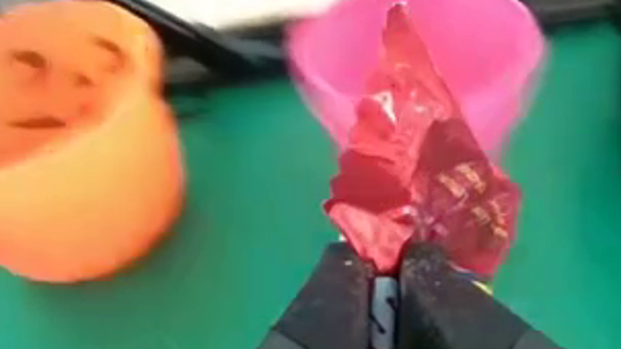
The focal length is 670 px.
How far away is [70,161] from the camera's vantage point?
1.224ft

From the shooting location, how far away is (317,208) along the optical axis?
1.599 feet

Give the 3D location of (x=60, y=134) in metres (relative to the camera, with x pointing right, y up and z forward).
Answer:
(-0.200, 0.032, 0.532)

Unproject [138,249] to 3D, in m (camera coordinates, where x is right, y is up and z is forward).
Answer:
(-0.119, -0.052, 0.463)

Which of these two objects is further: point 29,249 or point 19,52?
point 19,52

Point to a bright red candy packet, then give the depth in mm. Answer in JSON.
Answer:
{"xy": [420, 173], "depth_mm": 116}

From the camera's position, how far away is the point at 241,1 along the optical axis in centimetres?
69.3

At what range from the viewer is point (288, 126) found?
0.552m

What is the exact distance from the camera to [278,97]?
580 mm

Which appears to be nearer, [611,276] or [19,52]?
[611,276]

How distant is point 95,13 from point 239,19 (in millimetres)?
211

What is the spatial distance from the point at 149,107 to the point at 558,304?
0.917ft

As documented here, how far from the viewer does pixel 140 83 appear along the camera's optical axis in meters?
0.398

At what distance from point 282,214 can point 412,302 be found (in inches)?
15.94

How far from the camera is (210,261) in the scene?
0.469m

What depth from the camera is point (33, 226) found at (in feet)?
1.313

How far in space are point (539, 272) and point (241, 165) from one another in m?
0.237

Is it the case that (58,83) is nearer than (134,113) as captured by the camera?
No
